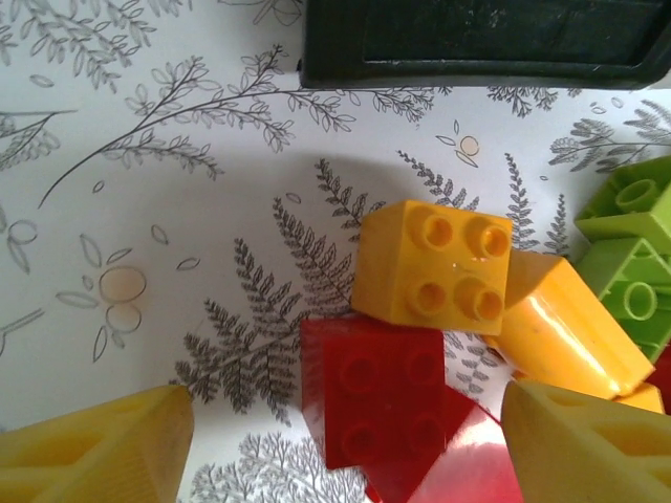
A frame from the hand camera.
Can you tell how far the red lego located at (377, 403) is from the camera (inches)? A rough figure will do.
Answer: 4 inches
Along the viewing direction, how far away is pixel (519, 78) (inches)? A rough figure will do.
Answer: 5 inches
What's the range from the camera to pixel (177, 102) (inches)? A rough figure will do.
Answer: 5 inches
Of the two, pixel (445, 307) and pixel (625, 342), which one is farther back?
Answer: pixel (625, 342)
what is distance of pixel (113, 238) to the camera
Use inches. A rough figure will do.
Answer: 5 inches
Using depth, how far is the red lego located at (377, 403) from pixel (275, 389) (inches)? A rough figure will do.
Answer: 2 inches
